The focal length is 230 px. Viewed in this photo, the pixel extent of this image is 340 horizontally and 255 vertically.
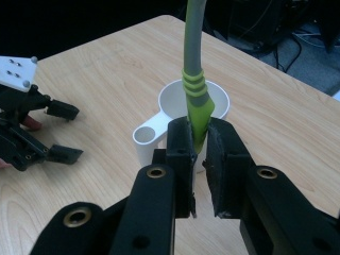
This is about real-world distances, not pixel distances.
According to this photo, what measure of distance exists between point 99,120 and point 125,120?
0.040 metres

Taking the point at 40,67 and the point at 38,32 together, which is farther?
the point at 38,32

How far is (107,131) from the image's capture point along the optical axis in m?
0.350

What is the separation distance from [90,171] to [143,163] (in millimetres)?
103

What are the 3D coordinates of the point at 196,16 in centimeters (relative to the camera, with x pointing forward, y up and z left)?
(7.9, 3.8, -0.9)

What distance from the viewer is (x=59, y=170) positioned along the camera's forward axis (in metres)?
0.305

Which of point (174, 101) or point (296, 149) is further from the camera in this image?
point (296, 149)

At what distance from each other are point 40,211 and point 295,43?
6.097 feet

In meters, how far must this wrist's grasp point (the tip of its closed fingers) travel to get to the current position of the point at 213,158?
0.022

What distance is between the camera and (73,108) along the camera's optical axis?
0.350m

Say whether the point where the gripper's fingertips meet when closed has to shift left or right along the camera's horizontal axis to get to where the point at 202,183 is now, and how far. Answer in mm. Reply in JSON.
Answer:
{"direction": "right", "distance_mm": 29}

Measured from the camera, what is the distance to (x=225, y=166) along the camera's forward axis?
0.076m

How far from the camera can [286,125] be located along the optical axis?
0.347 meters

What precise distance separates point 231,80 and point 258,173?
376 mm

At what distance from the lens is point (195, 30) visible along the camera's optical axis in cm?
8.1

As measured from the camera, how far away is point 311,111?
1.194 ft

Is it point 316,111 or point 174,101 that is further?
point 316,111

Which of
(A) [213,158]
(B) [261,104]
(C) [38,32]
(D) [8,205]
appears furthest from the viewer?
(C) [38,32]

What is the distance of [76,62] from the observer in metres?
0.468

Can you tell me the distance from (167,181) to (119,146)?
27.2 cm

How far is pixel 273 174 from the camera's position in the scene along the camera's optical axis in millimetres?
70

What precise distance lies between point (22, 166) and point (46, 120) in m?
0.133

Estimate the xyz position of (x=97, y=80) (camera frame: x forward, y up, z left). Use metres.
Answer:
(0.431, 0.088, 0.135)

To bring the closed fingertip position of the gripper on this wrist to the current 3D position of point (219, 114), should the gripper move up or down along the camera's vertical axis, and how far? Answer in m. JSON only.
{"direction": "up", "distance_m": 0.022}

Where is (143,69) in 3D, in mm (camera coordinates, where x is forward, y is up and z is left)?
(450, 112, 52)

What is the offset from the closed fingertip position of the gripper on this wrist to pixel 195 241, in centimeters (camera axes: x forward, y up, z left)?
(13.1, -11.5, -1.5)

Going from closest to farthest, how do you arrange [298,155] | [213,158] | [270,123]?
[213,158], [298,155], [270,123]
